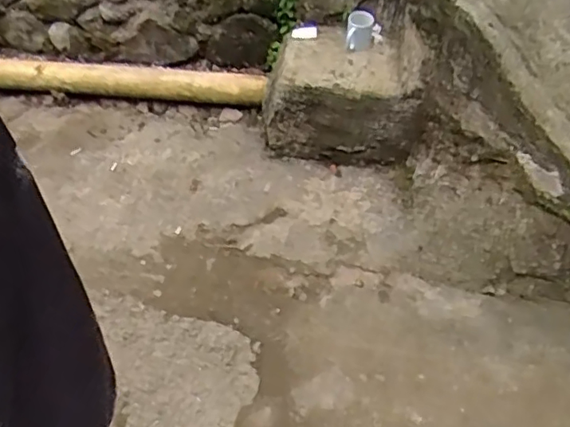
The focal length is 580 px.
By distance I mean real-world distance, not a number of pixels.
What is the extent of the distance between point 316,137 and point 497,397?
3.129 ft

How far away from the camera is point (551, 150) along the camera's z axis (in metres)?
1.661

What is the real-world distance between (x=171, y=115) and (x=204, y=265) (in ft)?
2.175

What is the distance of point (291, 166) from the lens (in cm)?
200.3

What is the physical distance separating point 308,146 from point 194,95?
494 mm

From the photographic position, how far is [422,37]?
6.034ft

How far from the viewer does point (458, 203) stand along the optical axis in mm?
1724

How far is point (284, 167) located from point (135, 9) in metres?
0.752

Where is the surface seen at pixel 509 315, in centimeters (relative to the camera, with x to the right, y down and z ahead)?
(65.0, 29.6, 165.3)

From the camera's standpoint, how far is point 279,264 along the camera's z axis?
175.3 cm

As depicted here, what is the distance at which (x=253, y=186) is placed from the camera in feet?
6.484

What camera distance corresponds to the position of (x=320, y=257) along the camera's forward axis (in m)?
1.767

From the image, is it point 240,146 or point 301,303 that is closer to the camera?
point 301,303

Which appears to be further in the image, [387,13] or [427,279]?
[387,13]

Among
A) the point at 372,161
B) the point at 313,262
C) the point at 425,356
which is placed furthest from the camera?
the point at 372,161

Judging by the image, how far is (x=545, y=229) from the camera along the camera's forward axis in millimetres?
1684

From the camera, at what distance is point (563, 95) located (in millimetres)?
1744

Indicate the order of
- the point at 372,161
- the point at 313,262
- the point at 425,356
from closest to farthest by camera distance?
the point at 425,356 < the point at 313,262 < the point at 372,161

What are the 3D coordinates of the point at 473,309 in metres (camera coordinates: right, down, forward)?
(0.549, 0.279, 1.664)

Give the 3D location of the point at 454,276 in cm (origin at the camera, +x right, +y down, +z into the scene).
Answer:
(50.5, 18.6, 170.3)

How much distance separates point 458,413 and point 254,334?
58.1 centimetres

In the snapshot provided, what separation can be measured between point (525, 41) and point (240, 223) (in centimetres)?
107.4
